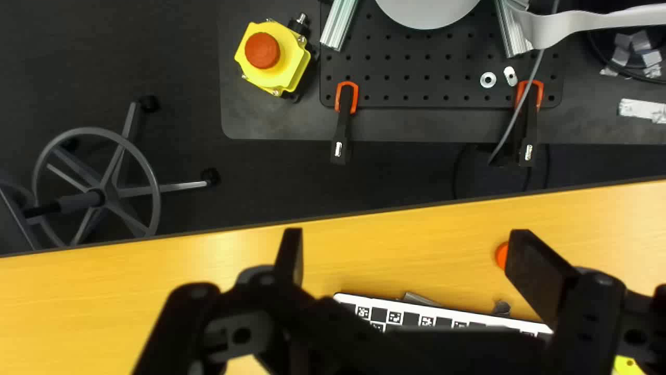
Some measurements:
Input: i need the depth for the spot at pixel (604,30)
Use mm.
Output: 486 mm, roughly.
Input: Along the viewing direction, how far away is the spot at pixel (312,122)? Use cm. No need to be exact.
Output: About 58 cm.
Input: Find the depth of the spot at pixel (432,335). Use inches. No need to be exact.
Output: Approximately 4 in.
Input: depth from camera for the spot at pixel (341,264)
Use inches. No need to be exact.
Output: Roughly 20 in from the viewpoint.
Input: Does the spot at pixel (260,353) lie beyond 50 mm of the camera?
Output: Yes.
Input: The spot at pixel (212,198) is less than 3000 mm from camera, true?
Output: Yes.
